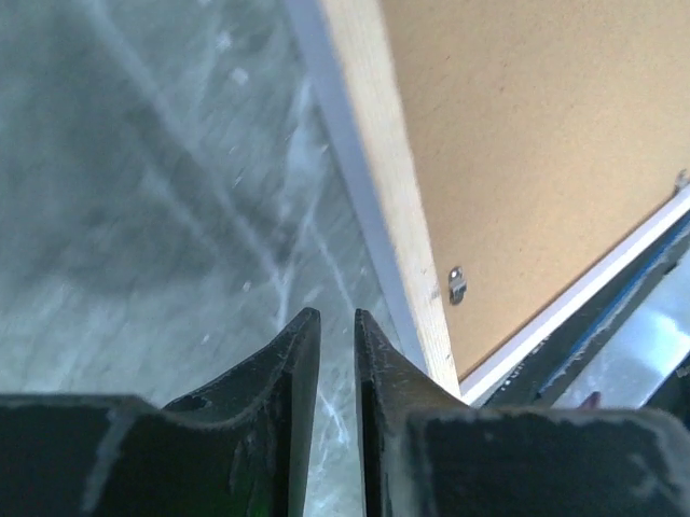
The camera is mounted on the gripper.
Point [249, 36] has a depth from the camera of 11.7 centimetres.
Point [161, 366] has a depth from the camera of 15.3 centimetres.
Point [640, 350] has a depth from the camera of 52.9 centimetres.
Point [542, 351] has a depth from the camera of 34.7 centimetres.
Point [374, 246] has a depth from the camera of 17.4 centimetres.
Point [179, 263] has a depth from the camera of 13.8 centimetres.
